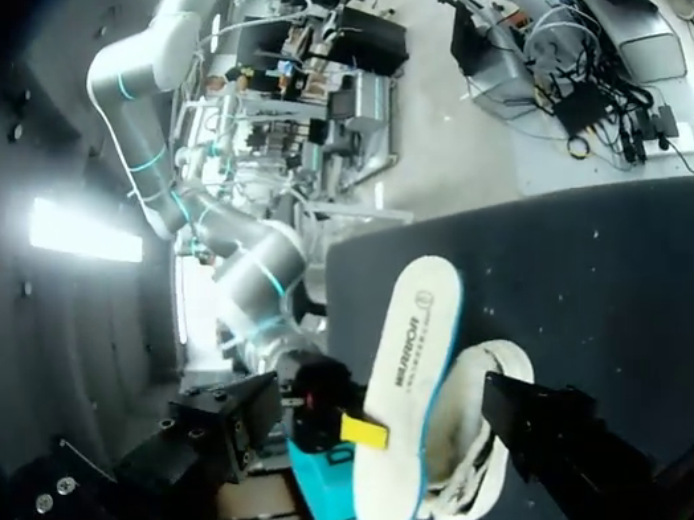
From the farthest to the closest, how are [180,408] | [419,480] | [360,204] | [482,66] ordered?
[360,204]
[482,66]
[419,480]
[180,408]

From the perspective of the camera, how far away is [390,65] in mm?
1730

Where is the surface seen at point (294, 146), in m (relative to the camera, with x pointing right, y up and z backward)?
(-0.728, 1.530, -3.519)

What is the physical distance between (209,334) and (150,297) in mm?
1249

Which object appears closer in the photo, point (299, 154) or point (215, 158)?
point (215, 158)

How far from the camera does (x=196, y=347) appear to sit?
4163 mm

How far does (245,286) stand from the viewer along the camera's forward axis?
0.367 m

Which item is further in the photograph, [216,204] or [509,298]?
[216,204]

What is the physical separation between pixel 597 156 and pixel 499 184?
0.479m

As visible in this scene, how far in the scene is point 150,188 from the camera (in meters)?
0.486

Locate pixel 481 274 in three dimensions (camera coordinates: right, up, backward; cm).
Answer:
(14.5, -1.4, -27.8)

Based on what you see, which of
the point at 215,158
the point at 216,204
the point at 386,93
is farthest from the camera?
the point at 386,93

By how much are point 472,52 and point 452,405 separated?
1008 millimetres

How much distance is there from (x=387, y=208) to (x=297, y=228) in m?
0.793

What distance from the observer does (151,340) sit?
3833 mm

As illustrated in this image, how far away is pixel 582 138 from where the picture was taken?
1.923 ft

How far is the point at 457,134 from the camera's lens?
4.072 ft

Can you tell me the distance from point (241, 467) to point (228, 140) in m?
1.832

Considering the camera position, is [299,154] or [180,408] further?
[299,154]

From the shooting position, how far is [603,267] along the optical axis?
150mm

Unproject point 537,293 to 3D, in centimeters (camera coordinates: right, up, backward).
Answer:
(17.2, -2.8, -21.1)

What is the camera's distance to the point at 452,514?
0.197 metres

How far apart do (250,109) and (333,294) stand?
1.738 metres
